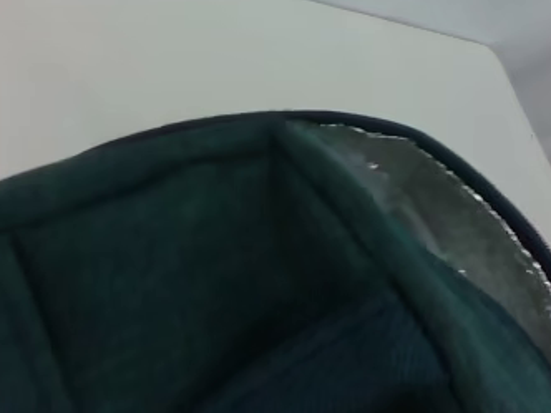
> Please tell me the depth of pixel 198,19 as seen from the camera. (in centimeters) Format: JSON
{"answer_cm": 62.2}
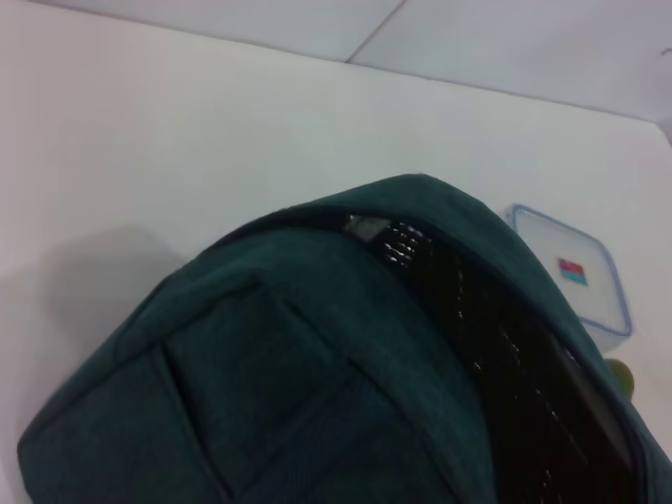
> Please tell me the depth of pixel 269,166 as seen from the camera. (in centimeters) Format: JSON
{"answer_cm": 43.1}
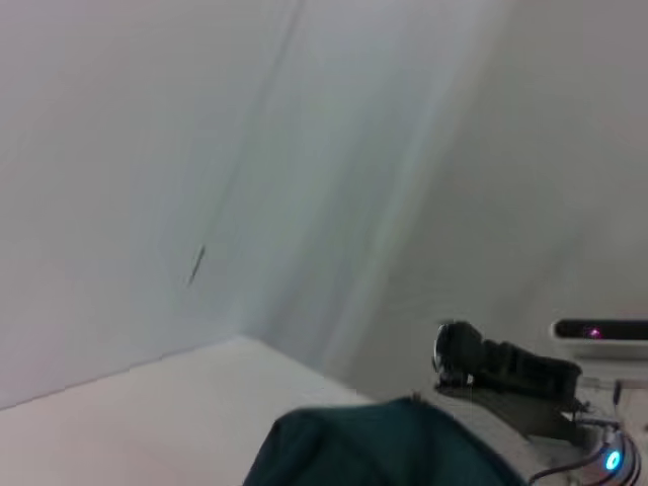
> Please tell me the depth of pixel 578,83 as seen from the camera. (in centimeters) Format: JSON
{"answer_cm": 150.3}
